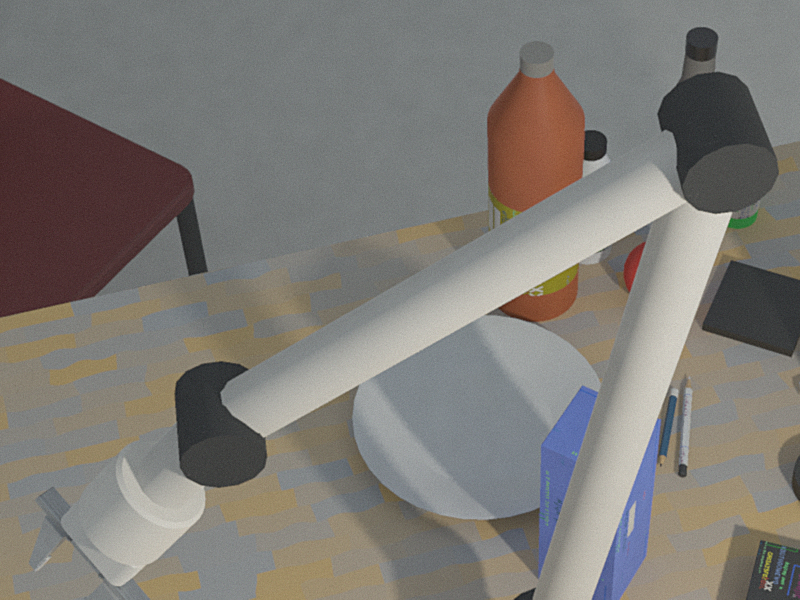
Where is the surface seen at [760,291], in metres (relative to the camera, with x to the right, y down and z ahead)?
(0.354, -0.008, 1.727)

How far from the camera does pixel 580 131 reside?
1.57 meters

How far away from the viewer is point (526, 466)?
1.61 metres

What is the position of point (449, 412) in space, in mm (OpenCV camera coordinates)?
(47, 106, 1657)

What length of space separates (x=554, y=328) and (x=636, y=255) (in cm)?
10.7

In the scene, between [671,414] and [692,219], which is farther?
[671,414]

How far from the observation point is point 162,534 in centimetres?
115.0

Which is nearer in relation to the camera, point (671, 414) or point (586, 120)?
point (671, 414)

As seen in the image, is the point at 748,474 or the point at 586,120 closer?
the point at 748,474

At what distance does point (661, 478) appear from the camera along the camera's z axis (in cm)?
160.1

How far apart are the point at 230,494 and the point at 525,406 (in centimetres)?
28.8

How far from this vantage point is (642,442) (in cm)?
118.2

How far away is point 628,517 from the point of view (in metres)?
1.43

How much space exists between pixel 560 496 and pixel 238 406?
411 millimetres

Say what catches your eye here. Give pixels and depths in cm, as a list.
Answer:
- bottle (534, 164): 156.3 cm
- pencil (685, 430): 162.6 cm

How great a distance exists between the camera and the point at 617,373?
1.14 meters

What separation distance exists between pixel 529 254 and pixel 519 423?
638mm

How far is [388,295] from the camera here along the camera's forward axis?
3.489 ft
